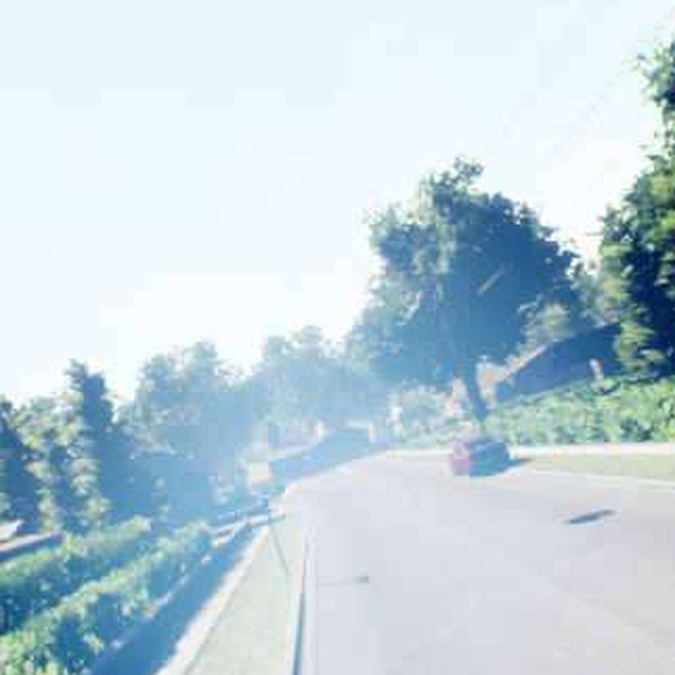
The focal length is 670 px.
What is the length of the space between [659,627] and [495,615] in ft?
8.80

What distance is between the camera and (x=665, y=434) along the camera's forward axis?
22213 mm

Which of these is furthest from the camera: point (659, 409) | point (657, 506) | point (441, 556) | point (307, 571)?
point (659, 409)

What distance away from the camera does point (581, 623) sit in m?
8.87

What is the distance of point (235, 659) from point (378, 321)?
48.1m

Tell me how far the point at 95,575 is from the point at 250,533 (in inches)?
610

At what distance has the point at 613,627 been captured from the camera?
8.43m

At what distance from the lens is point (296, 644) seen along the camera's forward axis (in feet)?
37.8

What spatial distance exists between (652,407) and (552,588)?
13.5 metres

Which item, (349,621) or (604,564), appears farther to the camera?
(349,621)

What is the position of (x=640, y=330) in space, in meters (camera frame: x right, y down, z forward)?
(18.53, -0.14, 44.13)

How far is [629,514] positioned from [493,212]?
171 feet

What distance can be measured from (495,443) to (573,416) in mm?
3308

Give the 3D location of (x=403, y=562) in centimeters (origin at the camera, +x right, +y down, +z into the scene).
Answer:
(155, 557, 1620)

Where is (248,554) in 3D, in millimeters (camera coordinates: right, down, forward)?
(-3754, 9069, 26808)

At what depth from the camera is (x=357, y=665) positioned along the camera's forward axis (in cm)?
973

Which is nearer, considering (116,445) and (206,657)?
(206,657)

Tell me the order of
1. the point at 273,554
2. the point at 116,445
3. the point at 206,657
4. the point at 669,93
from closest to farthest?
the point at 206,657
the point at 273,554
the point at 116,445
the point at 669,93

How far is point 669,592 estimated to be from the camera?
9.12 m

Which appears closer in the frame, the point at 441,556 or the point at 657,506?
the point at 657,506

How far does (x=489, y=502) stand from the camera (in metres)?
21.7

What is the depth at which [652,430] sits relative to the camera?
78.6 feet

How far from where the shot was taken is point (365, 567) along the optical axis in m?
17.1
